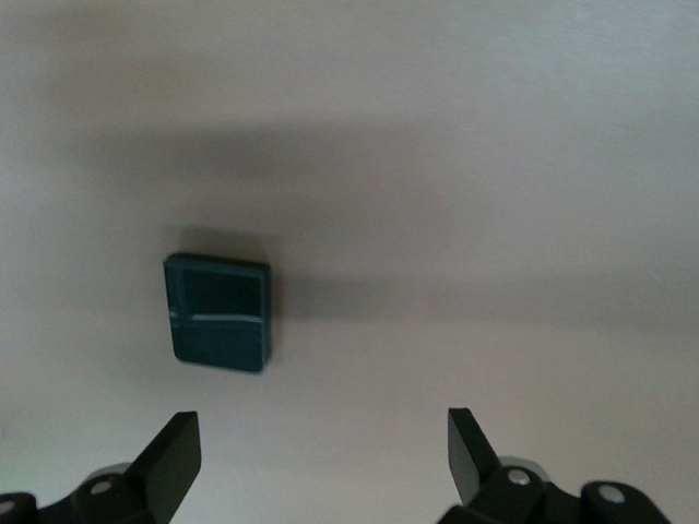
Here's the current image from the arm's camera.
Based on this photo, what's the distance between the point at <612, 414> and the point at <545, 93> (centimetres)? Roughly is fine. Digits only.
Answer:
21
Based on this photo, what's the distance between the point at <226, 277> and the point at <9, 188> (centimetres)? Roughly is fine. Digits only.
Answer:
17
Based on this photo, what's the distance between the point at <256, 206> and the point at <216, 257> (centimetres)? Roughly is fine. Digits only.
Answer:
5
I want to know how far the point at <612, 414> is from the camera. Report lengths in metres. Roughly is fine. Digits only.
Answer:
0.28
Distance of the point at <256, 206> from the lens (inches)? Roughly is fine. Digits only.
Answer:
11
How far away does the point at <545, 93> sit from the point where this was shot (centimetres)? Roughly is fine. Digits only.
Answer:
22
